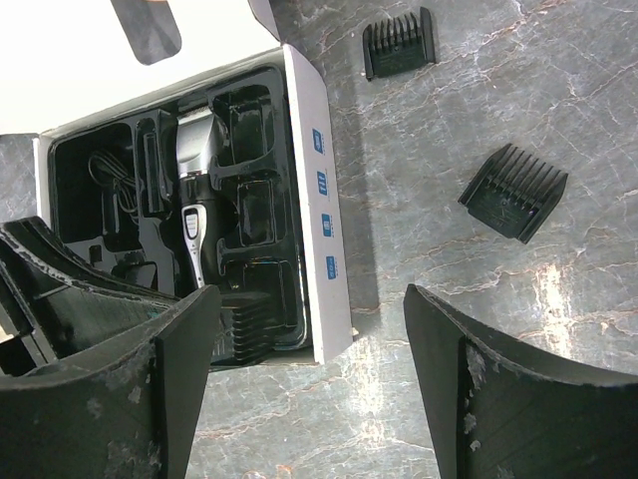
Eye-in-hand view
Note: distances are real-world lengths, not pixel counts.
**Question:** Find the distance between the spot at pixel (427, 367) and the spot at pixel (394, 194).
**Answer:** 177 mm

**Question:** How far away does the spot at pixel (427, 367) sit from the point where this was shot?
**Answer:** 122 mm

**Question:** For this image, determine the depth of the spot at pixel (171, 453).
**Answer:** 100 mm

